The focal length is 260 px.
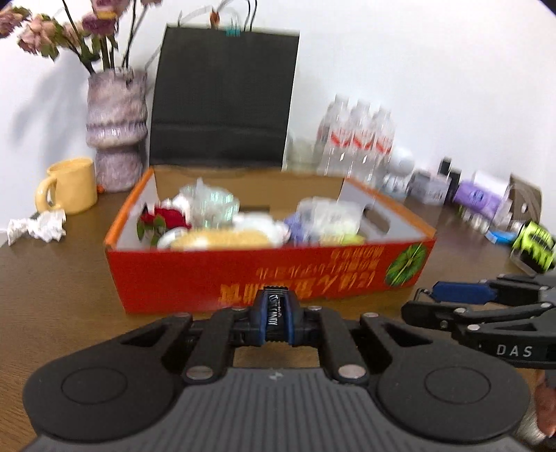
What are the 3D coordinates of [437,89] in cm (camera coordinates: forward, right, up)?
(58.0, 48.2, 42.8)

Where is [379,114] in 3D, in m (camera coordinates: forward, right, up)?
(0.570, 0.259, 0.299)

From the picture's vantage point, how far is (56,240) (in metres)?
0.27

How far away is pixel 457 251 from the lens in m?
0.40

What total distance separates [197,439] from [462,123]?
0.97 metres

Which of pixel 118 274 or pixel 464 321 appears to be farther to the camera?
pixel 118 274

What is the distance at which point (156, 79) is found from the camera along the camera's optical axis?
0.36m

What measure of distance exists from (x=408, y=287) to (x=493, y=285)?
132mm

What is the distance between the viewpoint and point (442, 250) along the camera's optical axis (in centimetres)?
39.3

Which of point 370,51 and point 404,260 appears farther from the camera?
point 370,51

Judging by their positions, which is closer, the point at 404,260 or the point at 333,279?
the point at 333,279

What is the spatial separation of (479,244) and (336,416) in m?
0.59

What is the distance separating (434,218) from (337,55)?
455mm

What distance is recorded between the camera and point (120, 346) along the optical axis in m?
0.06

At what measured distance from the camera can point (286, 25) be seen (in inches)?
17.55

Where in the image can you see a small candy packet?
[275, 315]

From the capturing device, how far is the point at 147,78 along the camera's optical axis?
15.50 inches

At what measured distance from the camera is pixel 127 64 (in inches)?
13.04
